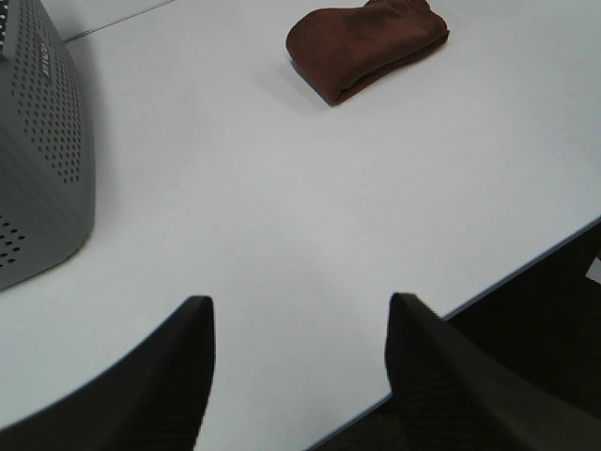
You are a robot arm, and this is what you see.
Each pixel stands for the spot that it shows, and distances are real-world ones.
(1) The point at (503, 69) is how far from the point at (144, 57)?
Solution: 42.9 centimetres
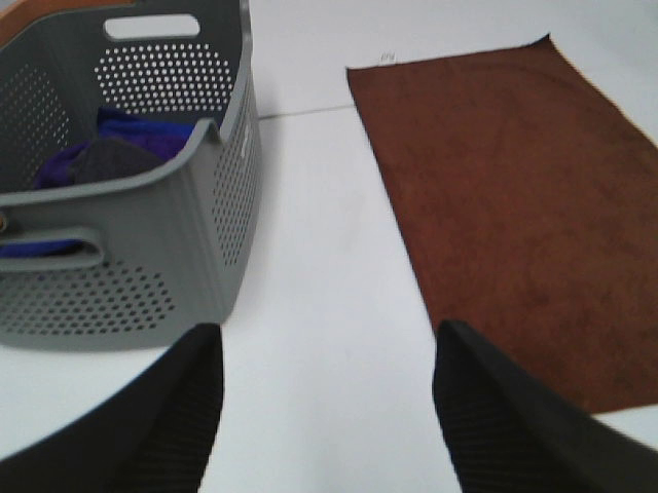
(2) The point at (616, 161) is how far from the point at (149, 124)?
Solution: 57.4 centimetres
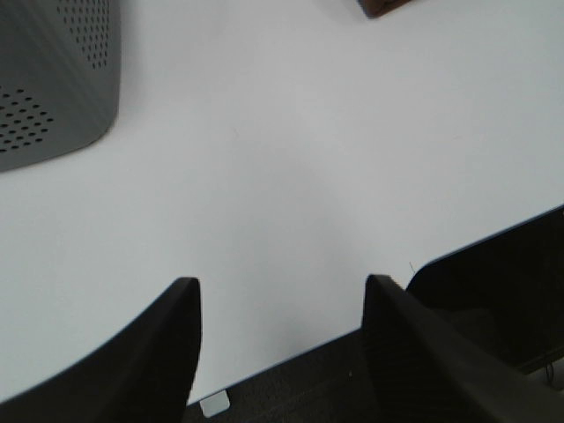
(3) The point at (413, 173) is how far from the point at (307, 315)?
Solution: 15.4 centimetres
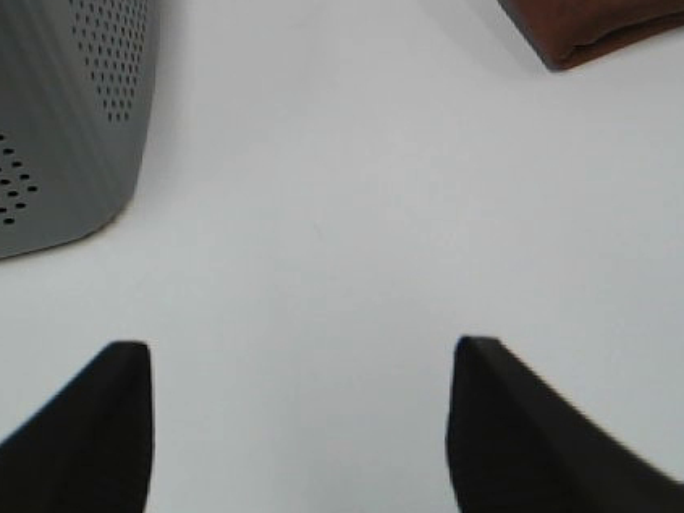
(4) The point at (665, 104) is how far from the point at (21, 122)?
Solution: 36.2 centimetres
